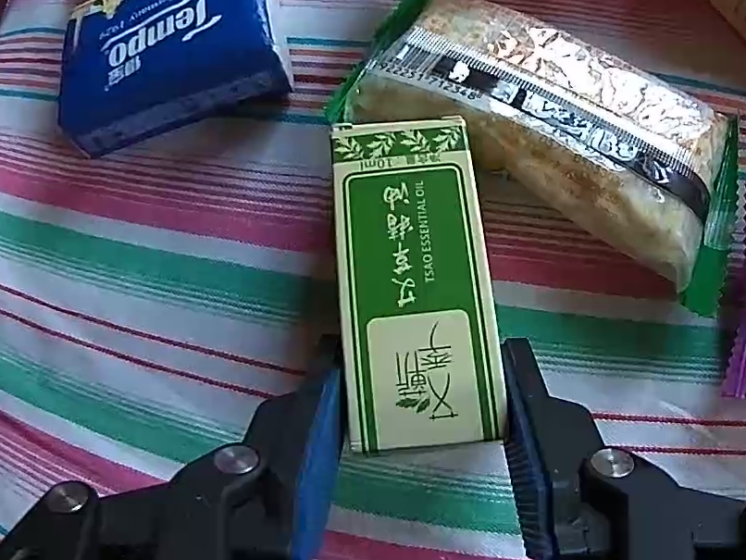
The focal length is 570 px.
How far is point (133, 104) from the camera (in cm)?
15.0
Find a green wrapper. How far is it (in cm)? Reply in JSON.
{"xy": [554, 130], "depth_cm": 13.1}
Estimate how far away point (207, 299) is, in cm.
14.8
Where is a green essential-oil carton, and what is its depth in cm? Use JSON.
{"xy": [416, 278], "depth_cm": 11.1}
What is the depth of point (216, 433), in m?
0.133
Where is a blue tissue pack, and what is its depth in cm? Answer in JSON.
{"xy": [175, 56], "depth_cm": 14.8}
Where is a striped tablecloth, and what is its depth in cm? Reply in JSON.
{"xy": [147, 278], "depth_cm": 15.2}
